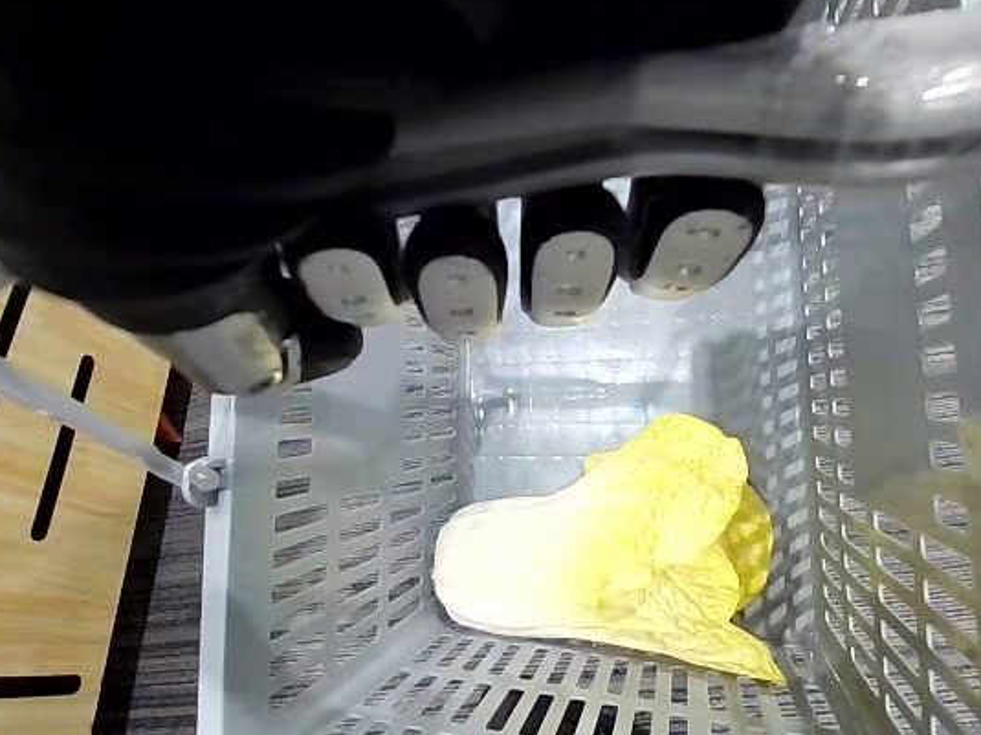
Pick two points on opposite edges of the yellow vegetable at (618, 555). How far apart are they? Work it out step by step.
Physical span ≈ 11.2 cm
Edges: (604, 642), (640, 433)
Span in pixels = √((640 − 604)² + (642 − 433)²) = 212 px
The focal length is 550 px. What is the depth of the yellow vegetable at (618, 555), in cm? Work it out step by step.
Depth = focal length × physical span ÷ span in pixels = 550 × 11.2 ÷ 212 = 29.1 cm
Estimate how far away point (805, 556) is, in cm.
28.4
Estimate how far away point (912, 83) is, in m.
0.055
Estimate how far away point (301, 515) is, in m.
0.234
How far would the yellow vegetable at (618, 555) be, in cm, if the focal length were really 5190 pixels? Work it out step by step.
Depth = focal length × physical span ÷ span in pixels = 5190 × 11.2 ÷ 212 = 274.2 cm
